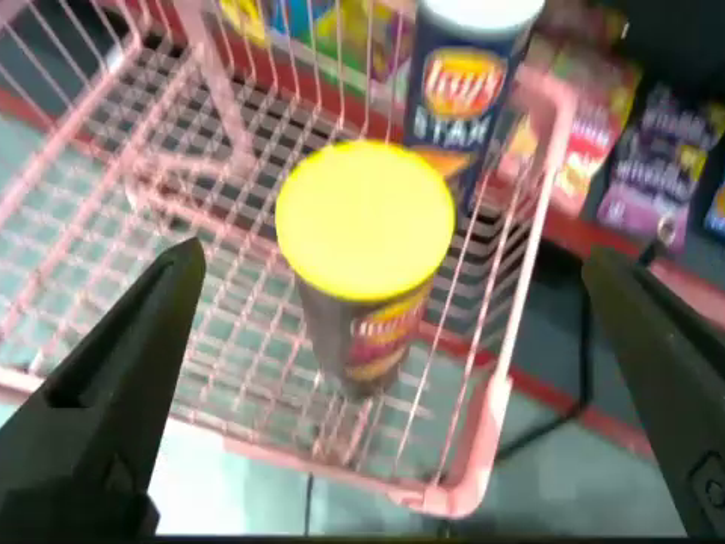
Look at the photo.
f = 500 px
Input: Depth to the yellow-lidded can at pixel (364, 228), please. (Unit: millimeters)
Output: 197
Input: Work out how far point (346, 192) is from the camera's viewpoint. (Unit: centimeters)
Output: 20.3
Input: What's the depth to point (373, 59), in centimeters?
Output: 61.5
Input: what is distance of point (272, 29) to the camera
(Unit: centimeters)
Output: 62.2
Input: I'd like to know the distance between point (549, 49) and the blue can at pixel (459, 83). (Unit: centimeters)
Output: 49.6
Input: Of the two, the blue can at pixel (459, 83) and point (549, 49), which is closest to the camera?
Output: blue can at pixel (459, 83)
